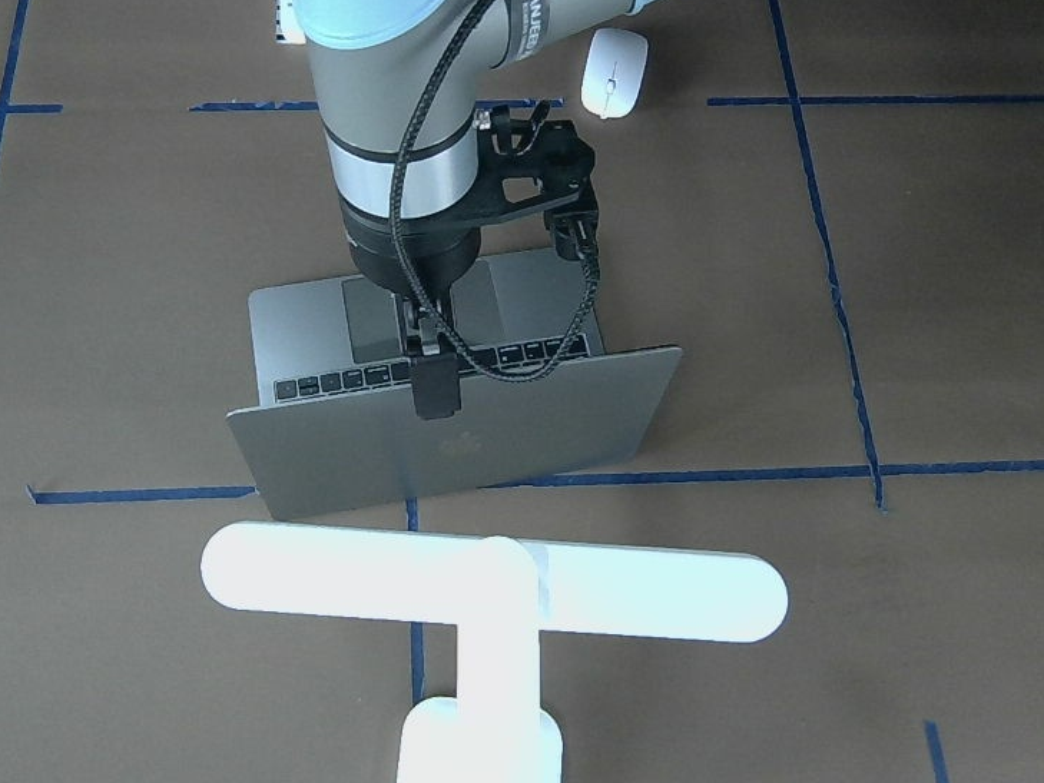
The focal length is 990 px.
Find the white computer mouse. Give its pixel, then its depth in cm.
(616, 57), 100.7 cm
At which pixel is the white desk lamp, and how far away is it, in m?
(477, 769), 0.423 m
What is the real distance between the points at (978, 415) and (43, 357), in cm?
83.3
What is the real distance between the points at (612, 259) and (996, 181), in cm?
41.2
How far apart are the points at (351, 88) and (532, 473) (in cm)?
47.5
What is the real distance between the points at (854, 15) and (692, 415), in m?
0.518
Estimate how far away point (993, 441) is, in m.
0.878
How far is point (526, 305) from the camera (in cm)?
89.7
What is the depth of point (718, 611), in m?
0.463
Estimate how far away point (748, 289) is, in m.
0.927
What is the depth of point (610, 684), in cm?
77.7
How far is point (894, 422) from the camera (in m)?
0.881
